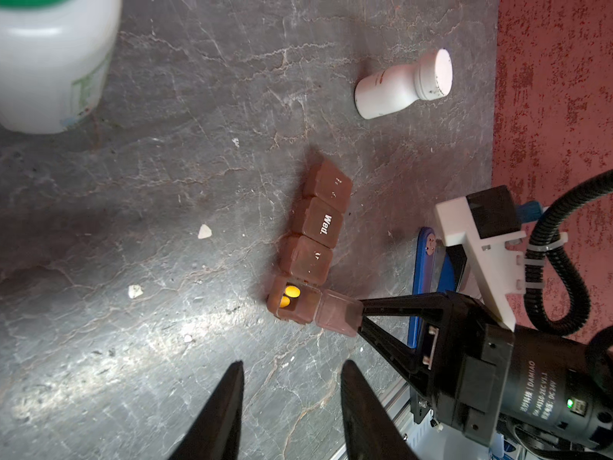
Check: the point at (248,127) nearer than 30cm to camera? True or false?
true
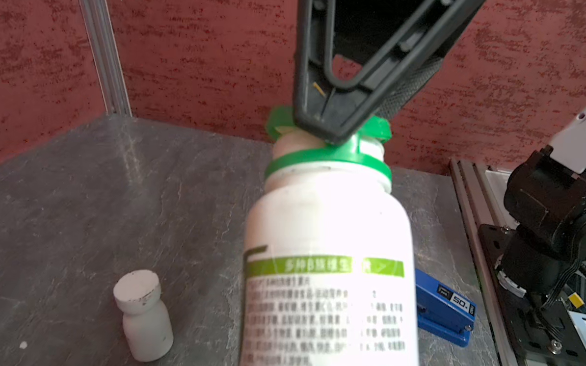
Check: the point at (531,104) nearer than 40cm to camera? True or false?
false
